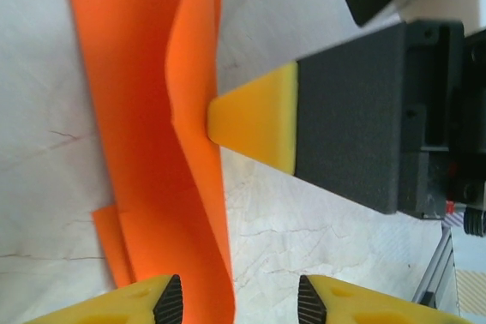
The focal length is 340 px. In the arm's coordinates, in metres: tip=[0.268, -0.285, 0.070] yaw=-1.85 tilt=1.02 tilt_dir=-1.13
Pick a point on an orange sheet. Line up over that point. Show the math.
Orange sheet: at (147, 13)
Where the gripper would land: (134, 272)
Offset right in the image ≈ -0.001 m
Offset up in the image ≈ 0.102 m
Image right, in the arm's axes = (cos(yaw), sin(yaw)) = (cos(-1.85), sin(-1.85)) = (-0.276, -0.961)
Image up, in the arm's axes = (-sin(yaw), cos(yaw)) = (0.961, -0.276)
Move = offset right × image right + offset up × image up = -0.001 × (-0.276, -0.961) + 0.102 × (0.961, -0.276) = (0.098, -0.027) m
Goal = tip + move = (0.268, -0.285) + (0.098, -0.027) = (0.366, -0.312) m
Distance to move = √(0.098² + (-0.027)²) = 0.102 m
Lined up before moving (within 0.02 m)? 0.102 ≥ 0.02, so no
